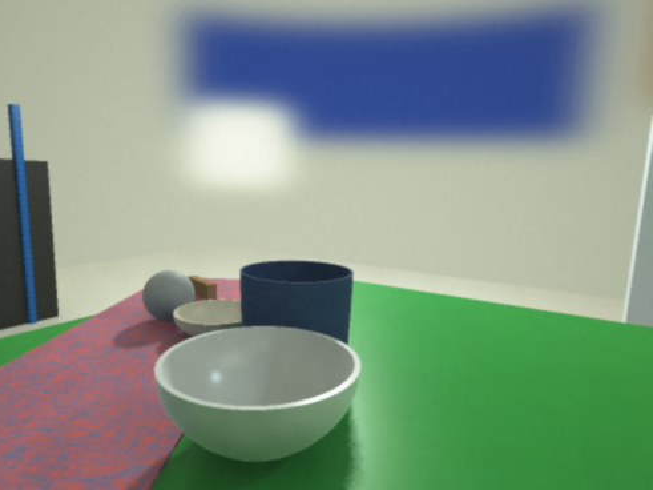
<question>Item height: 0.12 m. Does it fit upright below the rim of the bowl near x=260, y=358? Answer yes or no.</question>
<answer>No.</answer>
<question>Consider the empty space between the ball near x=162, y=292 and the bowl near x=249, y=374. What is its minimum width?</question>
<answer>About 0.21 m.</answer>
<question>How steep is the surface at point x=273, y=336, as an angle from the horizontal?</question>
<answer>About 83 deg.</answer>
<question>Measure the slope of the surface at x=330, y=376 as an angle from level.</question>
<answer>About 61 deg.</answer>
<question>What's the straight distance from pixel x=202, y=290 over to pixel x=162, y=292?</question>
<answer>About 0.14 m.</answer>
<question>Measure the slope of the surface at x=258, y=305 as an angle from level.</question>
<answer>About 88 deg.</answer>
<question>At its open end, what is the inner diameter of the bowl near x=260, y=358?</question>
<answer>About 0.13 m.</answer>
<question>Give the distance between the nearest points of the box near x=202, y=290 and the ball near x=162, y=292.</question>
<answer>About 0.07 m.</answer>
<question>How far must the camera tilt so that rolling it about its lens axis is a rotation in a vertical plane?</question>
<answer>About 8 deg.</answer>
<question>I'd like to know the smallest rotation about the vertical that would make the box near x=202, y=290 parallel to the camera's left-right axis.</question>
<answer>About 49 deg.</answer>
